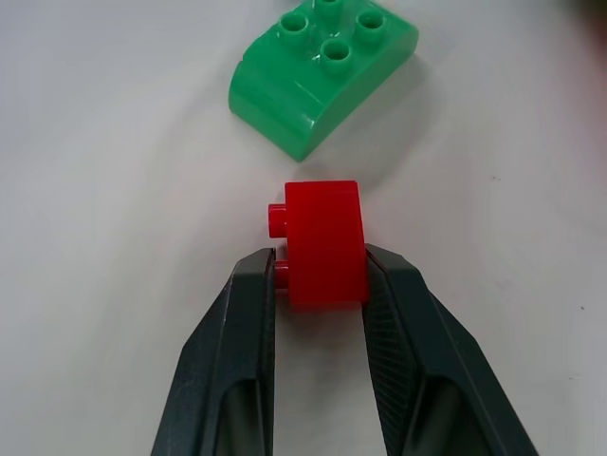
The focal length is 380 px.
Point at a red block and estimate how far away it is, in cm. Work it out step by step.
Position in the image: (323, 275)
Opposite edges: (312, 181), (323, 310)
Size in pixels = sqrt((323 - 312)**2 + (310 - 181)**2) = 129 px
Actual size ~ 3.1 cm
Depth = focal length * actual size / size in pixels = 380 * 3.1 / 129 = 9.1 cm
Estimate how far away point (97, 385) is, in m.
0.103
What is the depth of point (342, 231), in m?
0.089
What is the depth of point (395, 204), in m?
0.118
